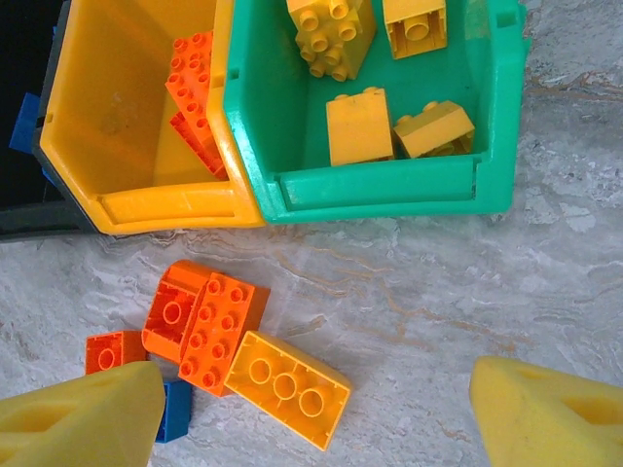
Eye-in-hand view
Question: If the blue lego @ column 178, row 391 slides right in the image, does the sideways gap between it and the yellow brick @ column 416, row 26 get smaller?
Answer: yes

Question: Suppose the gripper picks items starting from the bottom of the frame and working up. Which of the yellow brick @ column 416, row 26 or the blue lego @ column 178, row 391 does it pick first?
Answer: the blue lego

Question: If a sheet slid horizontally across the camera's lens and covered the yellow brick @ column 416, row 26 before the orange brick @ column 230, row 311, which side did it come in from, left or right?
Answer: right

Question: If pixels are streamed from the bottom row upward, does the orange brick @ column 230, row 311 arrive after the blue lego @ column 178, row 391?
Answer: yes

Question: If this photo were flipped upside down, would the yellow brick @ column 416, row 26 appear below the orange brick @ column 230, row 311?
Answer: yes

